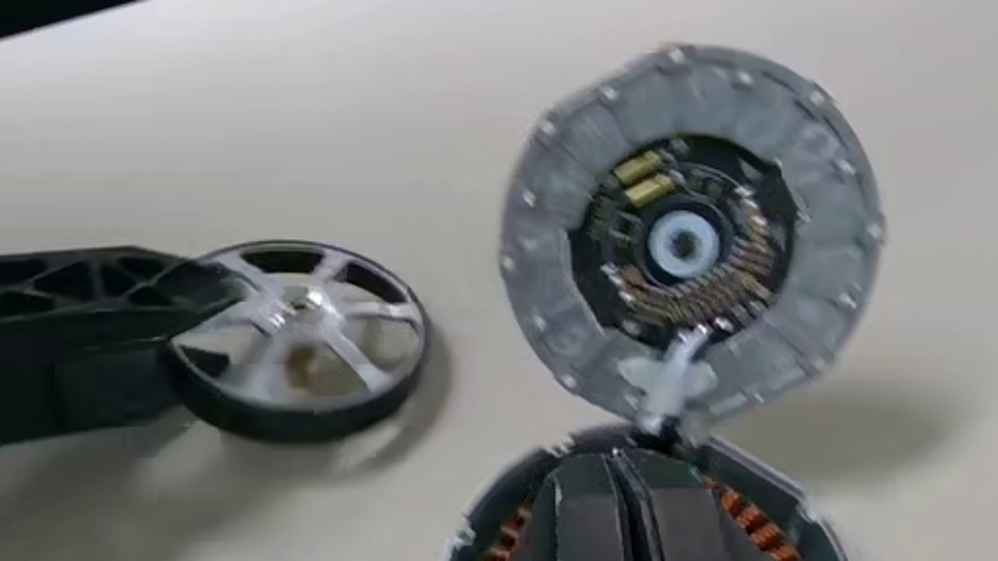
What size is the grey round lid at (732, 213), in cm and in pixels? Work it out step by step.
Actual size: about 8.9 cm
Endpoints: (521, 325), (860, 147)
Apparent size = sqrt((860 - 521)^2 + (325 - 147)^2) = 383 px
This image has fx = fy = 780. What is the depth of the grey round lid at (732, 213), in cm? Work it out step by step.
Depth = focal length * actual size / apparent size = 780 * 8.9 / 383 = 18.1 cm
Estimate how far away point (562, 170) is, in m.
0.18
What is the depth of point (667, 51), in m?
0.17
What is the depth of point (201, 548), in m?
0.22
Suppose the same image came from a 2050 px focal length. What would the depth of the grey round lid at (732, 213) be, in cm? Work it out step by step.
Depth = focal length * actual size / apparent size = 2050 * 8.9 / 383 = 47.6 cm
